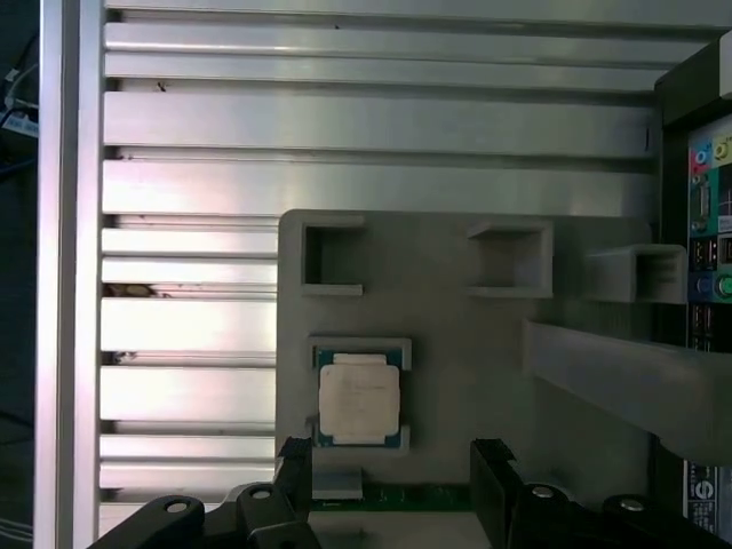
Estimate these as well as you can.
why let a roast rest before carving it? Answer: Resting helps the meat hold on to its juices when you cut it.
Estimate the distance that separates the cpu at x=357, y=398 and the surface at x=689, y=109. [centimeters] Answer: Roughly 23.0 cm
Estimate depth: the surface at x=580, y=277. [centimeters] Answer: Roughly 26.0 cm
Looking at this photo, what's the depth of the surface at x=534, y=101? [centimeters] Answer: Roughly 26.5 cm
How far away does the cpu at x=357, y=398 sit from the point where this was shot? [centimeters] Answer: Roughly 24.2 cm
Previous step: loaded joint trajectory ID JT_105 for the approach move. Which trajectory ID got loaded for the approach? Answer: The loaded trajectory ID was JT_105.
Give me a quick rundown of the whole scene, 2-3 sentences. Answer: The view looks down on a ribbed aluminium work surface with a grey plastic fixture on it, and black gripper fingers come in from the bottom. A processor with a metal lid sits in one of the fixture's holders. Colourful computer ports line the right edge, and the area past the table's left edge is dark with some cables.
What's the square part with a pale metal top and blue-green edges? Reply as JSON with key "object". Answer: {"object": "cpu"}
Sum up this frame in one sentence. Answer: A gripper is positioned over a grey fixture on a slotted metal table, with a computer chip seated in the fixture and a panel of PC ports at the right edge.
